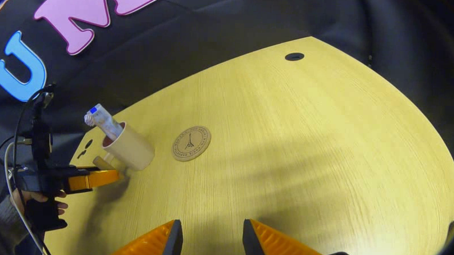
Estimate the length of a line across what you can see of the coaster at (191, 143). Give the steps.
True size: about 8.9 cm
Edge pixels: (174, 157), (208, 129)
Size in the image = sqrt((208 - 174)^2 + (157 - 129)^2) = 44 px
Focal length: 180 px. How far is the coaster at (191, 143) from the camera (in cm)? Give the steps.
Depth = focal length * true size / size in the image = 180 * 8.9 / 44 = 36.4 cm
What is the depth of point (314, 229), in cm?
15.5
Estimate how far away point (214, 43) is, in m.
0.47
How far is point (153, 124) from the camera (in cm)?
48.3
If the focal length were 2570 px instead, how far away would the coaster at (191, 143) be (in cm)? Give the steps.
Depth = focal length * true size / size in the image = 2570 * 8.9 / 44 = 519.8 cm
